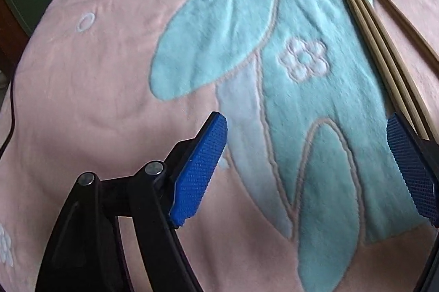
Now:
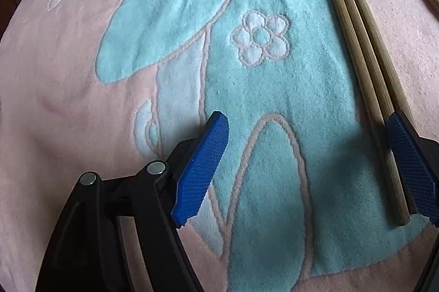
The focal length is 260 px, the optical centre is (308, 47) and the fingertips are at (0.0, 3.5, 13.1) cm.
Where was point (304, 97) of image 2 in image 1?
[346, 103]
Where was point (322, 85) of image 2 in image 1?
[358, 94]
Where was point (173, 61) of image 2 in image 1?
[230, 79]
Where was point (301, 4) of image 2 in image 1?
[333, 31]
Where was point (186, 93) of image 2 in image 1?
[247, 105]
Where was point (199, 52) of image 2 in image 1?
[253, 71]
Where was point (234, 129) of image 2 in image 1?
[294, 131]
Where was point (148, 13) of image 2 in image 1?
[197, 38]
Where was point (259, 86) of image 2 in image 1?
[309, 97]
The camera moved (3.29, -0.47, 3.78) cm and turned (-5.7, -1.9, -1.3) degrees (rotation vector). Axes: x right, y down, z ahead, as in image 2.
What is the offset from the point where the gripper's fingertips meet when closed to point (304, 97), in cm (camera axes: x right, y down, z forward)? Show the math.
Same point in image 1: (346, 103)
Lens distortion: small
Without the rotation = (346, 103) rotated by (5.7, 1.9, 1.3) degrees = (353, 78)
Parallax in x = 353 - 304 = 49 px
Pixels from centre = 353 - 308 = 45 px
Depth = (focal length * move right - pixels from centre * move ahead) / parallax = (260 * 3.29 - 45 * 3.78) / 49 = (855.4 - 170.1) / 49 = 685.3 / 49 = 14.0 cm
Right of the camera = (x - centre x) * depth / focal length = (304 - 308) * 14.0 / 260 = -0.2 cm
Down from the camera = (y - centre y) * depth / focal length = (97 - 47) * 14.0 / 260 = 2.7 cm
Offset = (right, down, depth) - fingertips = (-0.2, 2.7, 14.0) - (0.0, 3.5, 13.1) = (-0.2, -0.8, 0.9) cm
Would the fingertips close on that exact spot? maybe
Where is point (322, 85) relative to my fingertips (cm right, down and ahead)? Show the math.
Same point in image 1: (358, 94)
Lens distortion: small
Without the rotation = (358, 94) rotated by (5.7, 1.9, 1.3) degrees = (366, 69)
Parallax in x = 366 - 322 = 44 px
Pixels from centre = 366 - 308 = 58 px
Depth = (focal length * move right - pixels from centre * move ahead) / parallax = (260 * 3.29 - 58 * 3.78) / 44 = (855.4 - 219.24) / 44 = 636.16 / 44 = 14.5 cm
Right of the camera = (x - centre x) * depth / focal length = (322 - 308) * 14.5 / 260 = 0.8 cm
Down from the camera = (y - centre y) * depth / focal length = (85 - 47) * 14.5 / 260 = 2.1 cm
Offset = (right, down, depth) - fingertips = (0.8, 2.1, 14.5) - (0.0, 3.5, 13.1) = (0.8, -1.4, 1.4) cm
Would the fingertips close on that exact spot? no
